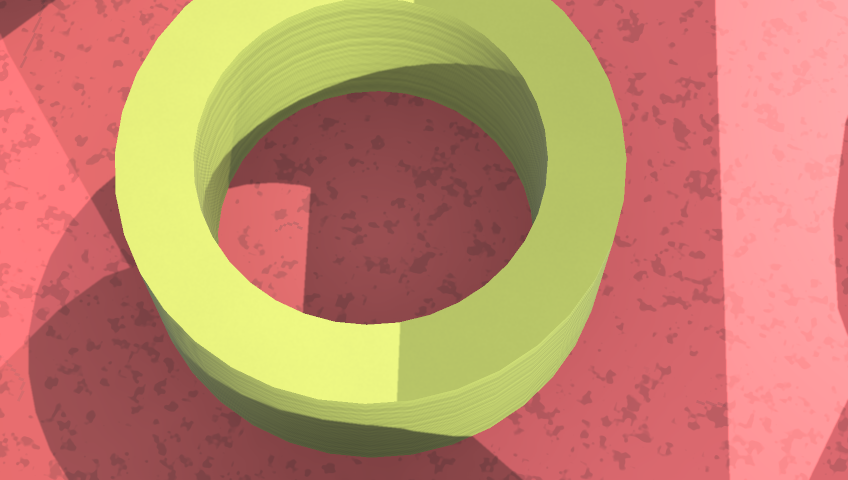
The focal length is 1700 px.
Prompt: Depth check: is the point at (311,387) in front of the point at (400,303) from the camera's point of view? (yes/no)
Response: yes

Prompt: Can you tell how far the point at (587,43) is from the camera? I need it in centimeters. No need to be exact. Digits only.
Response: 37

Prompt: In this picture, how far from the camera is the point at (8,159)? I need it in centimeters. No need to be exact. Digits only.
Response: 42

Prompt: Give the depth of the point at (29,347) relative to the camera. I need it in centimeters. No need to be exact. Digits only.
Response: 40

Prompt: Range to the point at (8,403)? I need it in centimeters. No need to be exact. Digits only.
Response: 39

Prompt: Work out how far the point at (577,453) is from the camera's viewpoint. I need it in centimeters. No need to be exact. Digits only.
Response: 39

